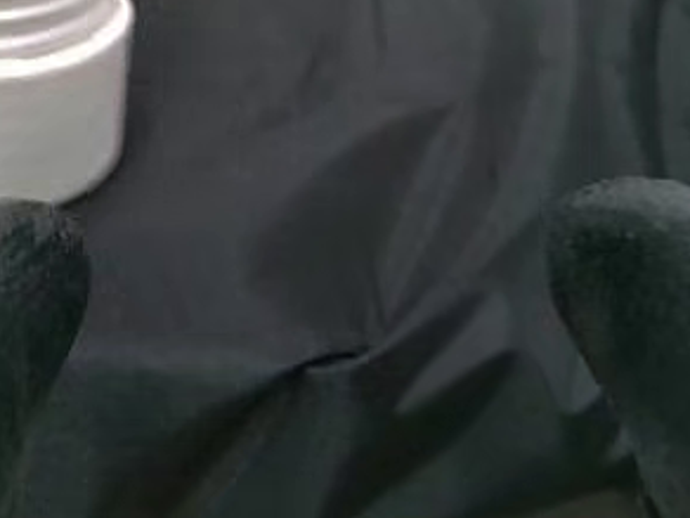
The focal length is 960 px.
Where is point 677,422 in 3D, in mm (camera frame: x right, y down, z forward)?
(27, 13, 83)

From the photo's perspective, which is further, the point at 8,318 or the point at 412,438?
the point at 412,438

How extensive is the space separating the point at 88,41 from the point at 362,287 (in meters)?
0.085

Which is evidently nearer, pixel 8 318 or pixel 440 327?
pixel 8 318

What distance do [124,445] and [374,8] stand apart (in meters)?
0.189

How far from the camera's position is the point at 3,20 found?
187mm

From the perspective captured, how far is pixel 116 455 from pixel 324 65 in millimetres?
148

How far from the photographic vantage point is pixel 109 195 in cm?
23.0

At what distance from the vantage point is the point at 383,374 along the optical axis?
0.681ft

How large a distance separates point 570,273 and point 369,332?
0.114 meters

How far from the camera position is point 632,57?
1.027 ft

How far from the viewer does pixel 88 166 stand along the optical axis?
0.224 metres

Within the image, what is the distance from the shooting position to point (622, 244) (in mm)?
93

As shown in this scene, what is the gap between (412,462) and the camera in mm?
204

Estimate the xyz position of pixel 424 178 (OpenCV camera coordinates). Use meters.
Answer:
(0.021, -0.022, 0.259)

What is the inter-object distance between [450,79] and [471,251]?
0.247ft

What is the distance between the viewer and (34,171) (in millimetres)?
212

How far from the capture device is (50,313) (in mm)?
89

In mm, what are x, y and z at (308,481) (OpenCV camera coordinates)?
(-8, 44, 201)

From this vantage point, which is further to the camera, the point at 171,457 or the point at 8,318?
the point at 171,457

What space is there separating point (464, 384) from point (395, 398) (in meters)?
0.015
